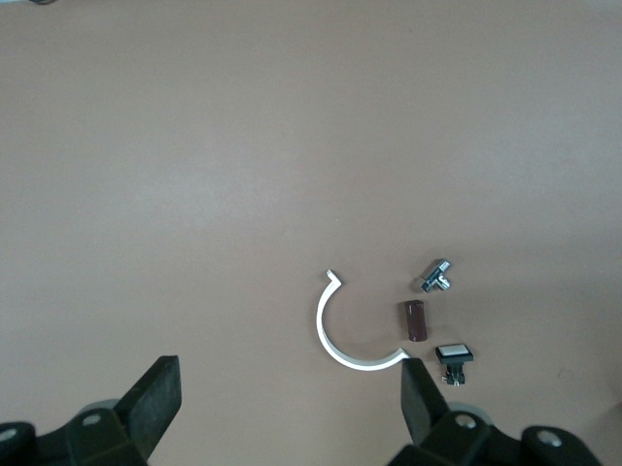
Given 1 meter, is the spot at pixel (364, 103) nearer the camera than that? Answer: yes
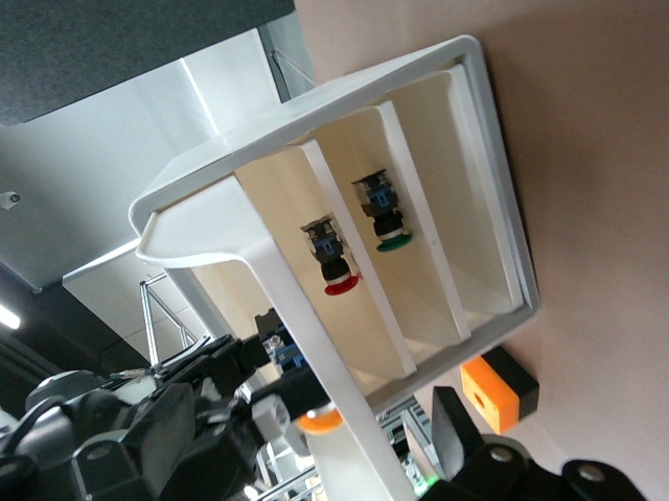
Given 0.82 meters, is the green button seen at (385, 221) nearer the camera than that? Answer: yes
